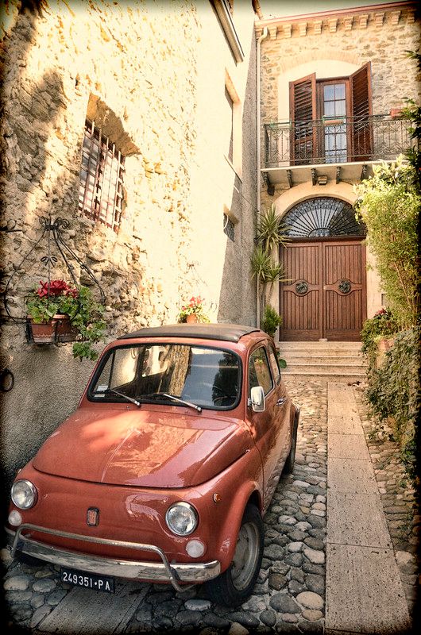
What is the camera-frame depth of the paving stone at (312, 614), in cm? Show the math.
Edges: (302, 615), (323, 616)
Actual span parallel to the image plane: about 11.4 cm
Span in pixels = sqrt((323 - 302)^2 + (616 - 615)^2) = 21 px
Focal length: about 400 px
Distance from the camera = focal length * actual span / span in pixels = 400 * 11.4 / 21 = 217.1 cm
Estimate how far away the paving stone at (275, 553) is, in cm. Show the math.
Edges: (263, 552), (284, 552)
Actual span parallel to the image plane: about 14.7 cm
Span in pixels = 284 - 263 = 21 px
Distance from the camera = focal length * actual span / span in pixels = 400 * 14.7 / 21 = 280.0 cm
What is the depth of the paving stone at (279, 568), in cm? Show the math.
Edges: (270, 566), (289, 571)
Actual span parallel to the image plane: about 12.5 cm
Span in pixels = sqrt((289 - 270)^2 + (571 - 566)^2) = 20 px
Distance from the camera = focal length * actual span / span in pixels = 400 * 12.5 / 20 = 250.0 cm
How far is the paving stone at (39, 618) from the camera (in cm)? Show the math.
Edges: (47, 605), (31, 627)
Actual span parallel to the image plane: about 14.8 cm
Span in pixels = sqrt((47 - 31)^2 + (627 - 605)^2) = 27 px
Distance from the camera = focal length * actual span / span in pixels = 400 * 14.8 / 27 = 219.3 cm
